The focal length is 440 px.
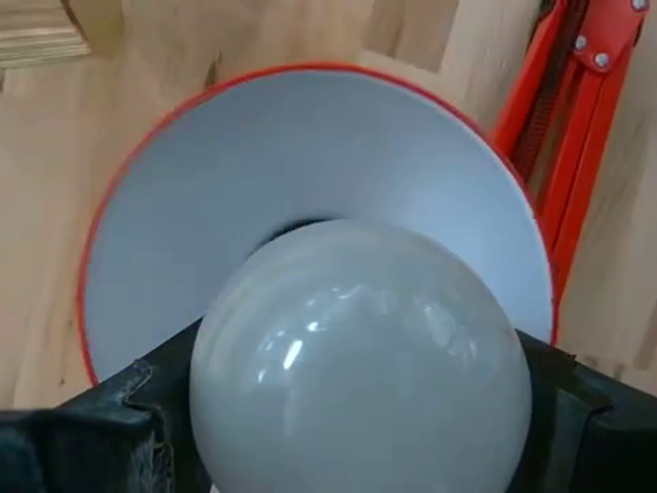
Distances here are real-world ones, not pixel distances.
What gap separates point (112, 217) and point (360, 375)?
0.079m

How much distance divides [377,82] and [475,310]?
0.070 m

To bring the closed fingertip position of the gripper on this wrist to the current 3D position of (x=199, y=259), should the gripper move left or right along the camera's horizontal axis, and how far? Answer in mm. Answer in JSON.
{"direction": "left", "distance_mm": 40}

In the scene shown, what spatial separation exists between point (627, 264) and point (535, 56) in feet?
0.422

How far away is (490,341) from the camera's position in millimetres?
69

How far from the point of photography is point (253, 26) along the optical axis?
22.7cm

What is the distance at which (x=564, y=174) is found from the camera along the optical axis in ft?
0.760

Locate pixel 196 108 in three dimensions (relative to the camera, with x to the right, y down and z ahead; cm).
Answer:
(-3.4, -3.5, 11.3)

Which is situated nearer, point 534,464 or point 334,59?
point 534,464

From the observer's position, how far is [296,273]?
7.1 centimetres

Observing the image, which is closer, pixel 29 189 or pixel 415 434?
pixel 415 434

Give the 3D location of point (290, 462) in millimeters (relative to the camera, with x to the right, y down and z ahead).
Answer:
(-6, 32, 65)

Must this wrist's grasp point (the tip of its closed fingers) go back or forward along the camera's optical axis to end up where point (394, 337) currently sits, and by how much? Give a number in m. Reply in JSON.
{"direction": "back", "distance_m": 0.044}

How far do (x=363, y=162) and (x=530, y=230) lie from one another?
0.046m

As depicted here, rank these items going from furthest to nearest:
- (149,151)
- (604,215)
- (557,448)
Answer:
(604,215) → (149,151) → (557,448)

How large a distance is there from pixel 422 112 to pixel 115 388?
0.094m

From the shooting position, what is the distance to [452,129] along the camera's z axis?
0.379ft

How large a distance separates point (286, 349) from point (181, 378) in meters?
0.018

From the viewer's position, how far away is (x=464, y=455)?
6.6cm

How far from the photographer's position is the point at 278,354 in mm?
66

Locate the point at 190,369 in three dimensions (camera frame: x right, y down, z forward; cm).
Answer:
(-2.3, 2.0, 7.1)

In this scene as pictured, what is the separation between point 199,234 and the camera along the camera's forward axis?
11.9cm

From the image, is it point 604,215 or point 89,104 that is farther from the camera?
point 604,215

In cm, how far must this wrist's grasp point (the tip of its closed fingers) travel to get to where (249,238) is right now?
3.7

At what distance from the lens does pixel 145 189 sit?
0.112 metres

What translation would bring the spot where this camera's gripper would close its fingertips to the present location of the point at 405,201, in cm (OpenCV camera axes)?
(1.6, -3.2, 1.2)

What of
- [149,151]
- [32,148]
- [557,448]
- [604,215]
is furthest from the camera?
[604,215]
